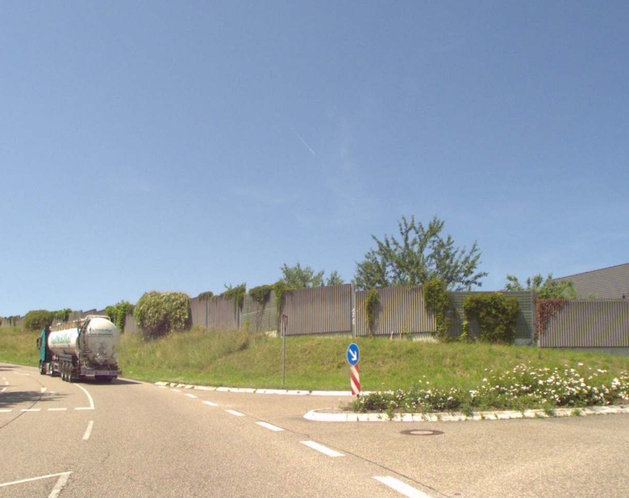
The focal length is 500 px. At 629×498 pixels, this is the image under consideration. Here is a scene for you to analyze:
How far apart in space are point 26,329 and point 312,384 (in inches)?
2683

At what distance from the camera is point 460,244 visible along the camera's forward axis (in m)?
34.5

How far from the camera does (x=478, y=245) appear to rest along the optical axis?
3416 cm

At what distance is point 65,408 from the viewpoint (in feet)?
46.1

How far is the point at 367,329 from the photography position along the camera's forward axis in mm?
30436

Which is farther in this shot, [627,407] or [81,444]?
[627,407]

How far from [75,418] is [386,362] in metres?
17.4

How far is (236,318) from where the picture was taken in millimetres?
37014

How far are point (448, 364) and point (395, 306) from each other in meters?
5.52

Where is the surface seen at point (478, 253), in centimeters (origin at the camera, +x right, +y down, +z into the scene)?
(1027, 53, 3489)

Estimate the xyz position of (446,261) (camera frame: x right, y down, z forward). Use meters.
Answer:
(8.10, 0.99, 34.08)

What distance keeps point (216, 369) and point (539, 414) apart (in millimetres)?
20447

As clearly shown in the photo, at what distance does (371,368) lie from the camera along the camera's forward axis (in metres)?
25.6

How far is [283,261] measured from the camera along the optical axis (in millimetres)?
42063

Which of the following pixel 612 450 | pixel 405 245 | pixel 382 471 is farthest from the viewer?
pixel 405 245

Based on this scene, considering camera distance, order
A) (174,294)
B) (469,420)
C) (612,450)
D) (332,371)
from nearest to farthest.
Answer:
(612,450), (469,420), (332,371), (174,294)

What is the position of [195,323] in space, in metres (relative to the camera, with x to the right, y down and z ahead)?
(-10.00, 5.95, 40.77)

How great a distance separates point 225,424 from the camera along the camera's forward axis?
429 inches

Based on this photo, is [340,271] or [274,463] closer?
[274,463]

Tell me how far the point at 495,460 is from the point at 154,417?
8.31 m

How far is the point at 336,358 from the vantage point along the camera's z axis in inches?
1057

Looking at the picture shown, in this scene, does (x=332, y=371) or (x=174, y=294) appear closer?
(x=332, y=371)

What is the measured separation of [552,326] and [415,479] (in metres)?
25.7
